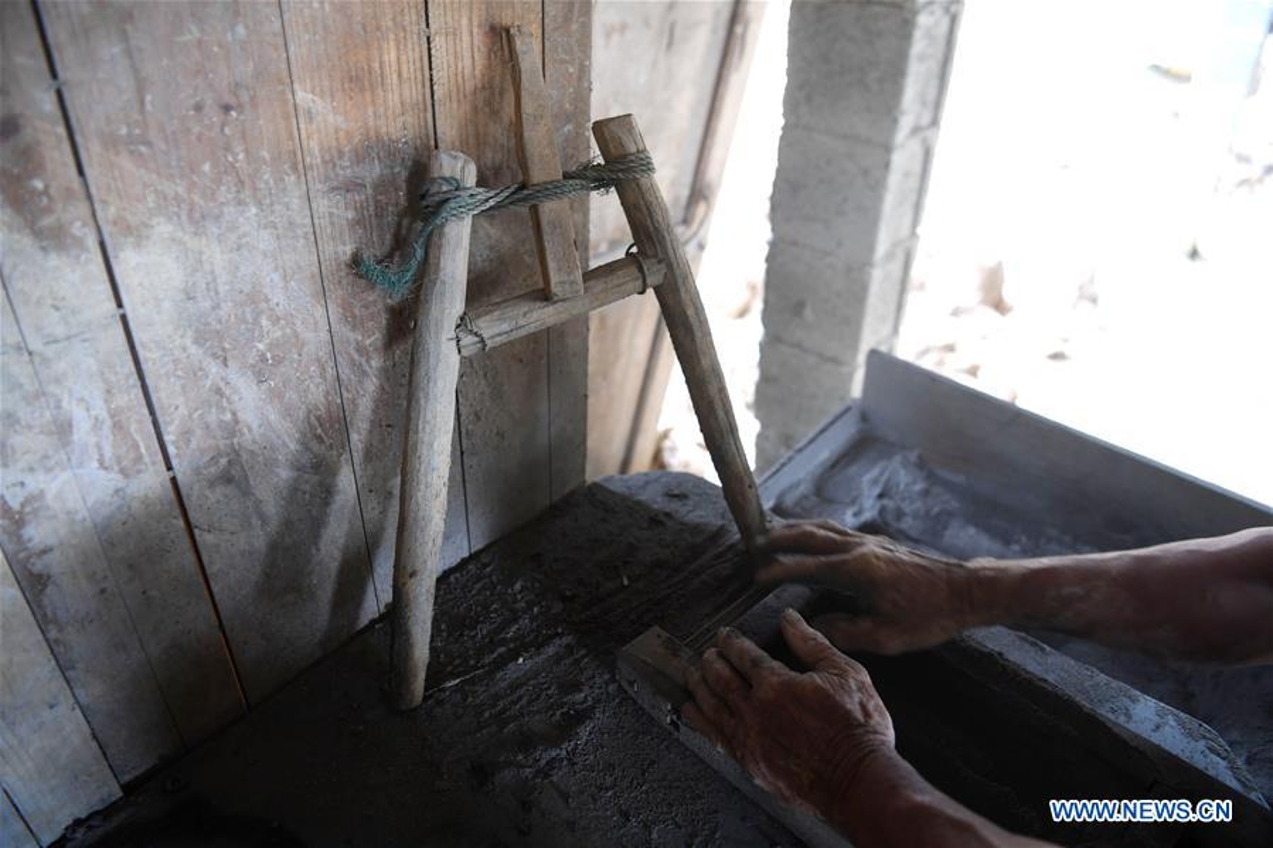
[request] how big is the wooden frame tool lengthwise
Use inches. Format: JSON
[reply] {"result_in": 20.3}
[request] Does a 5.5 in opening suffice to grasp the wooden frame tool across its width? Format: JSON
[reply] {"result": false}
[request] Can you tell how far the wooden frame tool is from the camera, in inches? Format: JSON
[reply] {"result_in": 37.5}
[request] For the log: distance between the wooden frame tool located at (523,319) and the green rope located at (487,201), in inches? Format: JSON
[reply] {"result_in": 4.1}
